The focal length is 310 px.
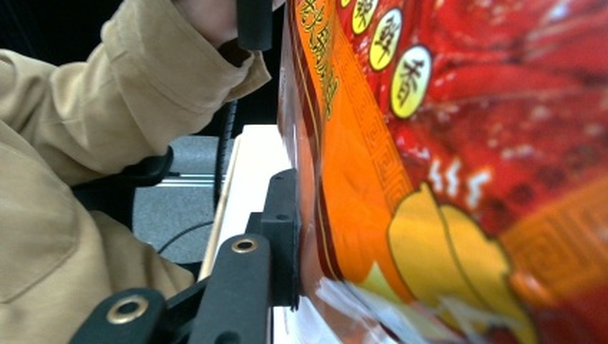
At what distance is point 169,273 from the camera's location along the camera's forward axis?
368 millimetres

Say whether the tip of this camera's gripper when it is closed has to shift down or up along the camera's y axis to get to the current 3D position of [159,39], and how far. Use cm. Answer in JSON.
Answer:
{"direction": "up", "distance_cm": 11.4}

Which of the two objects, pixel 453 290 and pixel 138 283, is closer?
pixel 453 290

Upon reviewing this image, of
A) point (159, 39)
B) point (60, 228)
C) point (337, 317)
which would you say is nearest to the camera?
point (337, 317)

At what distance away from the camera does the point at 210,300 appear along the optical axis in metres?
0.061

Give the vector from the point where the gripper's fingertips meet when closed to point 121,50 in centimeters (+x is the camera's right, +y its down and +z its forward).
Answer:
(-16.6, -11.1, 15.5)

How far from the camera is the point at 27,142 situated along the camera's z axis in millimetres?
321

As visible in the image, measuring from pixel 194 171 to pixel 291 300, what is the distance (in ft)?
4.546

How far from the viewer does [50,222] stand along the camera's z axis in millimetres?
268

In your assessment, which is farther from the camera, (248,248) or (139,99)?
(139,99)

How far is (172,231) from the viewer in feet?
3.764

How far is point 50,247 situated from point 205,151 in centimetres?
124.8

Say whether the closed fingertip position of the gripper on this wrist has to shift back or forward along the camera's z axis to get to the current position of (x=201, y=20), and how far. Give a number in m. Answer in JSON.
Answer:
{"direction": "forward", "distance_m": 0.130}

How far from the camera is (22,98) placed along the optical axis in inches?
12.20

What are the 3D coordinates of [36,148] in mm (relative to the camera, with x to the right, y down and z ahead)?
(-283, -25, 328)

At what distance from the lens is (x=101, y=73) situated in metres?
0.295

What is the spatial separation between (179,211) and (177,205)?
3.5cm

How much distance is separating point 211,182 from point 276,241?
132.1 centimetres

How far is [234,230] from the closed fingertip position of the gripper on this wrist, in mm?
249

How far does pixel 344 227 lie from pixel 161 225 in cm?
123.7

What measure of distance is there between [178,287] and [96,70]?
0.246m

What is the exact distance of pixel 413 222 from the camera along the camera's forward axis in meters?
0.051

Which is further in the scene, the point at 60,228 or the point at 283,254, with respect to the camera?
the point at 60,228

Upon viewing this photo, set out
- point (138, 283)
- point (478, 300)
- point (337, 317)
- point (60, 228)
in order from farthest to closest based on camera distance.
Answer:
point (138, 283) > point (60, 228) > point (337, 317) > point (478, 300)

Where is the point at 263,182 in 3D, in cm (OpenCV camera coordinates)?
(-5.2, 1.4, 40.4)

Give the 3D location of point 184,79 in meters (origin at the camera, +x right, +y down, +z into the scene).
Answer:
(-0.103, -0.080, 0.270)

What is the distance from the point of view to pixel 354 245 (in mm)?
65
